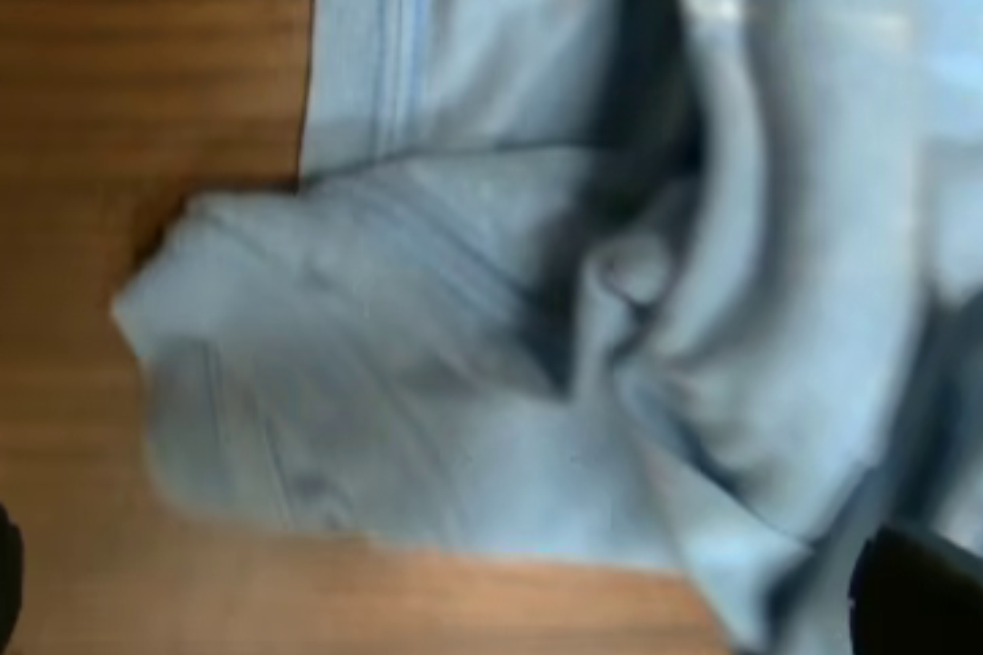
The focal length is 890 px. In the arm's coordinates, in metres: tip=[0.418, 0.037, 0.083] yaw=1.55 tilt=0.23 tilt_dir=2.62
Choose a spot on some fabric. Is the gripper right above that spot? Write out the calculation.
Fabric: pixel (761, 259)
Going straight down, the gripper lands at: (393, 311)
Gap right in the picture ≈ 0.055 m
Gap up in the picture ≈ 0.020 m
Picture right, in the arm's axes = (cos(yaw), sin(yaw)) = (cos(1.55), sin(1.55)) = (0.021, 1.000)
Picture up, in the arm's axes = (-sin(yaw), cos(yaw)) = (-1.000, 0.021)
Move = gap right × picture right + gap up × picture up = 0.055 × (0.021, 1.000) + 0.020 × (-1.000, 0.021) = (-0.019, 0.055) m
Goal = tip + move = (0.418, 0.037) + (-0.019, 0.055) = (0.399, 0.092) m
Distance to move = √((-0.019)² + 0.055²) = 0.058 m
Lined up (within 0.02 m)? 0.058 ≥ 0.02, so no
